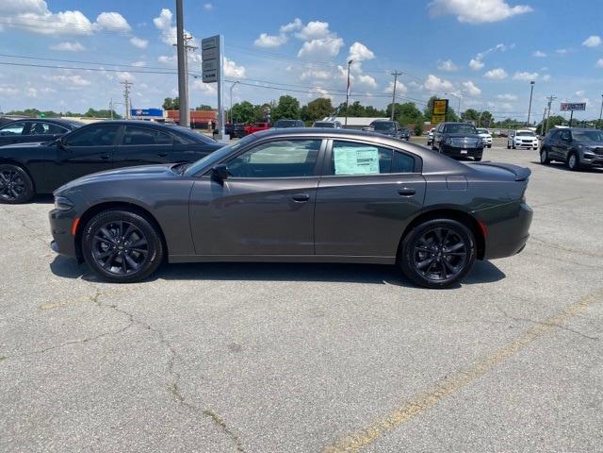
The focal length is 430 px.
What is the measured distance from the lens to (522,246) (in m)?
4.49

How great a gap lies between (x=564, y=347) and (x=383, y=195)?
194 cm

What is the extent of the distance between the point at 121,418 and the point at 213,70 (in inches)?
1125

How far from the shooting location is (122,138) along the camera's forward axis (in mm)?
7871

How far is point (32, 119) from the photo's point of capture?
37.1 feet

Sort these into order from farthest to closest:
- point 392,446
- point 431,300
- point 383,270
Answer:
point 383,270, point 431,300, point 392,446

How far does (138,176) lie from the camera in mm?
4410

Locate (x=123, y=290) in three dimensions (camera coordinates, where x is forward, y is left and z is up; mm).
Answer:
(4211, 1730, -620)

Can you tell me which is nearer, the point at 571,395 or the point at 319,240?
the point at 571,395

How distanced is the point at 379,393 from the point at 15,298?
3.36 m

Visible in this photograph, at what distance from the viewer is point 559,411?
8.33 feet

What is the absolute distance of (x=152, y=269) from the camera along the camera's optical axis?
4.31 metres

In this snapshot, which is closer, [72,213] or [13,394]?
[13,394]

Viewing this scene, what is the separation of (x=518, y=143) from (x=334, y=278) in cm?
3456

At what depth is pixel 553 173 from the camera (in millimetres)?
16219

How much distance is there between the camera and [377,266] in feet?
16.5

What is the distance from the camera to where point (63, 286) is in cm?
428

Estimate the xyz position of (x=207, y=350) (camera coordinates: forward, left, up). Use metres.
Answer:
(3.13, 0.68, -0.90)

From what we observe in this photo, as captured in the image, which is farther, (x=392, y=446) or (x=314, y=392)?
(x=314, y=392)

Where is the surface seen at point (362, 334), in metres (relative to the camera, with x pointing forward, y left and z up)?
(3.41, -0.48, -0.85)

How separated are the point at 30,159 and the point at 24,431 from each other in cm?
679

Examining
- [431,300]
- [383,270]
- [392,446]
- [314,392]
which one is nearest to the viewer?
[392,446]

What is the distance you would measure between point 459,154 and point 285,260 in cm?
1750
